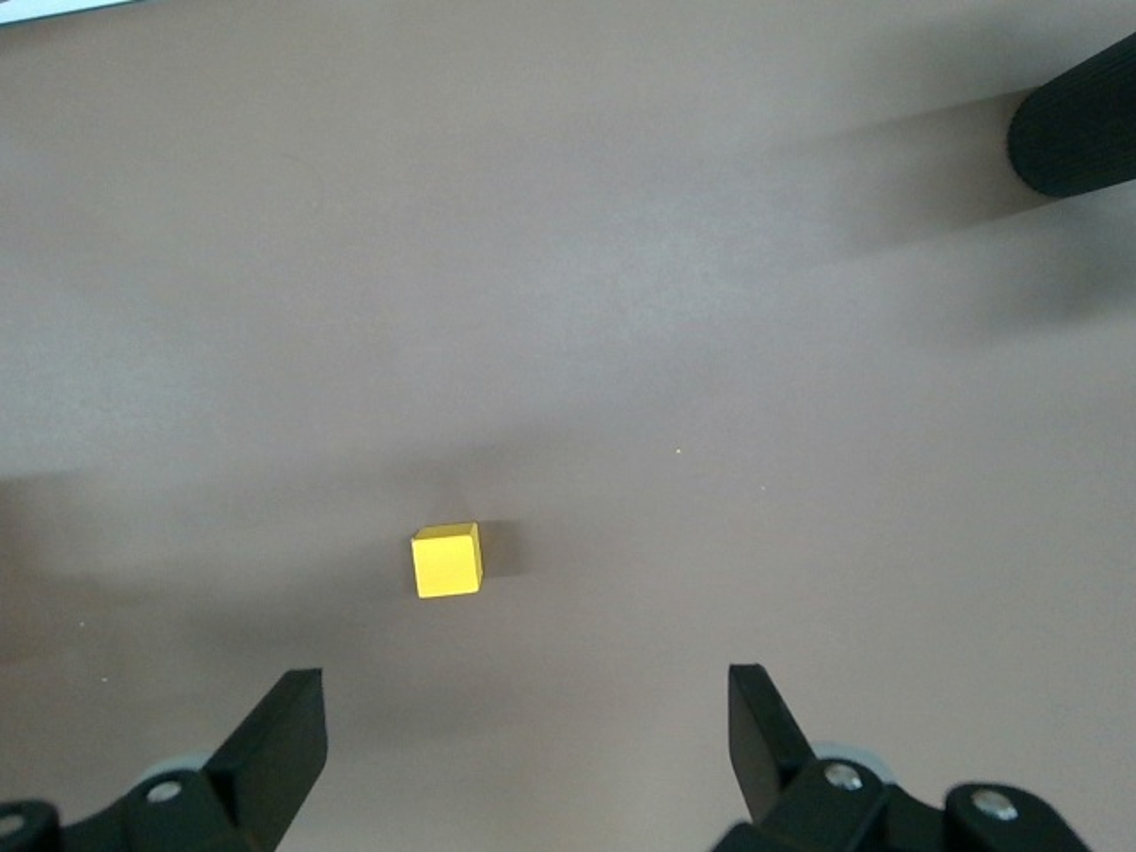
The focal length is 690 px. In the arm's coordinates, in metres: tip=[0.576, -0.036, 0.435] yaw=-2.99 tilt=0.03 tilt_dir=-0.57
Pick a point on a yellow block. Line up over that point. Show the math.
Yellow block: at (448, 551)
Going straight down, the gripper lands at: (565, 448)
Offset right in the image ≈ -0.097 m
Offset up in the image ≈ -0.077 m
Image right, in the arm's axes = (cos(yaw), sin(yaw)) = (cos(-2.99), sin(-2.99)) = (-0.989, -0.151)
Image up, in the arm's axes = (-sin(yaw), cos(yaw)) = (0.151, -0.989)
Move = offset right × image right + offset up × image up = -0.097 × (-0.989, -0.151) + (-0.077) × (0.151, -0.989) = (0.084, 0.091) m
New position = tip + move = (0.576, -0.036) + (0.084, 0.091) = (0.660, 0.055) m
Length of the move = √(0.084² + 0.091²) = 0.124 m
Lined up already (within 0.02 m)? 0.124 ≥ 0.02, so no
